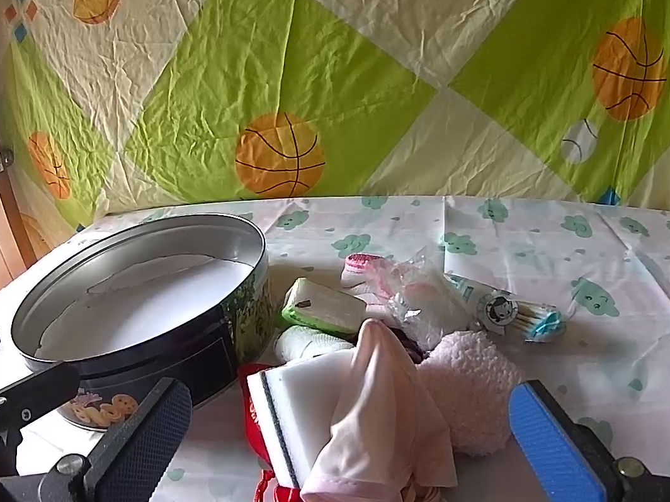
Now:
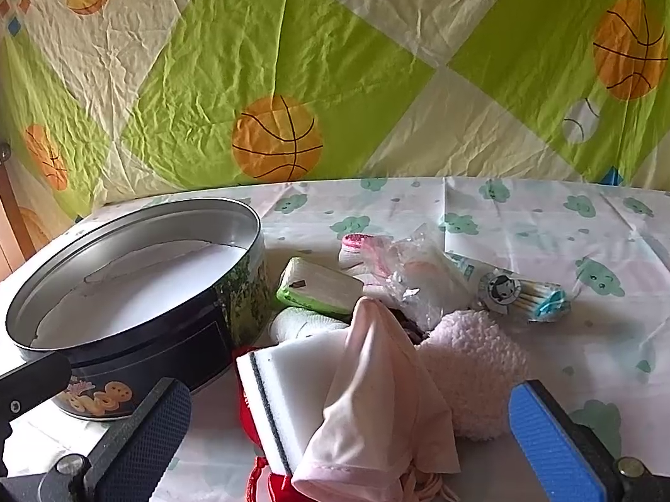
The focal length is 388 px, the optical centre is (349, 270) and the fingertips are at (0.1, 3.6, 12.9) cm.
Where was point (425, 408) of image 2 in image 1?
[424, 425]
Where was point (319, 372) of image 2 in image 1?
[327, 391]
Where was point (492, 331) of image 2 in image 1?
[489, 351]
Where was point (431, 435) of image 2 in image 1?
[430, 451]
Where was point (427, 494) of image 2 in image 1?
out of view
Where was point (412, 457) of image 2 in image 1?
[412, 471]
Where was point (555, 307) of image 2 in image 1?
[551, 328]
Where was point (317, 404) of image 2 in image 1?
[325, 422]
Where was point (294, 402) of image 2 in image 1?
[303, 420]
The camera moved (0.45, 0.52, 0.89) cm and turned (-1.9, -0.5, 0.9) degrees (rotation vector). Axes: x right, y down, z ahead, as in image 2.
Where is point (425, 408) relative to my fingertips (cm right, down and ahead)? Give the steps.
Match in image 1: (424, 425)
Lens distortion: small
Without the rotation = (424, 425) rotated by (1.9, 0.5, -0.9) degrees = (429, 409)
Parallax in x = 429 - 425 = 4 px, too small to triangulate
Estimated depth: about 18.0 cm
Right of the camera: about 3.7 cm
Down from the camera: about 6.8 cm
Offset = (right, down, depth) - fingertips = (3.7, 6.8, 18.0) - (0.1, 3.6, 12.9) = (3.6, 3.2, 5.1) cm
Between the fingers? no
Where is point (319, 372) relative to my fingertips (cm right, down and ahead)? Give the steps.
Match in image 1: (327, 391)
Lens distortion: small
Without the rotation = (327, 391) rotated by (1.9, 0.5, -0.9) degrees = (332, 377)
Parallax in x = 332 - 319 = 13 px
Pixels from centre = 332 - 349 = -17 px
Depth = (focal length * move right - pixels from centre * move ahead) / parallax = (388 * 0.45 - (-17) * 0.89) / 13 = (174.6 - (-15.13)) / 13 = 189.73 / 13 = 14.6 cm
Right of the camera = (x - centre x) * depth / focal length = (319 - 349) * 14.6 / 388 = -1.1 cm
Down from the camera = (y - centre y) * depth / focal length = (372 - 270) * 14.6 / 388 = 3.8 cm
Offset = (right, down, depth) - fingertips = (-1.1, 3.8, 14.6) - (0.1, 3.6, 12.9) = (-1.2, 0.2, 1.7) cm
Between the fingers? no
